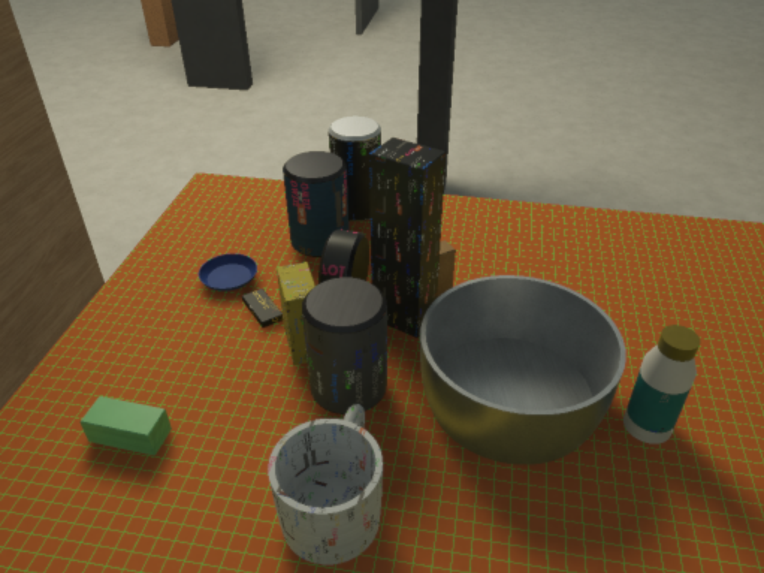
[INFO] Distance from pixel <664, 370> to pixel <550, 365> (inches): 5.3
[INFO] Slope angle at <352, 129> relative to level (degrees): 1
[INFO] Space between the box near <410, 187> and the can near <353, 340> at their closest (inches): 2.3
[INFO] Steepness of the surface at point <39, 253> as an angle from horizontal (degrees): 90
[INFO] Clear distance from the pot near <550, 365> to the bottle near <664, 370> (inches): 0.6
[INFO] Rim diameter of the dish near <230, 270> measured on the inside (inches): 2.6
